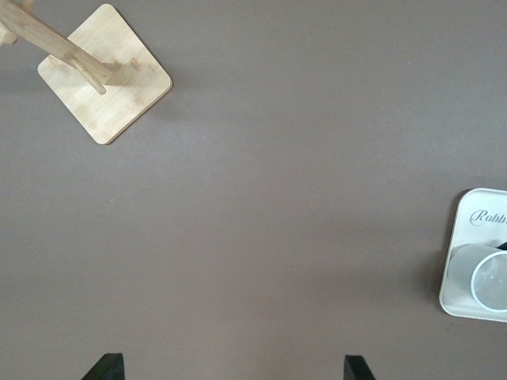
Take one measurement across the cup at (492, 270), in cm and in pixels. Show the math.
True span ~ 9.8 cm
Edges: (490, 246), (497, 311)
Apparent span = sqrt((497 - 490)**2 + (311 - 246)**2) = 65 px
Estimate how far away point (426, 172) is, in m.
0.61
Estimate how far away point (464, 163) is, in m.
0.61
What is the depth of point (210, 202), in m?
0.63
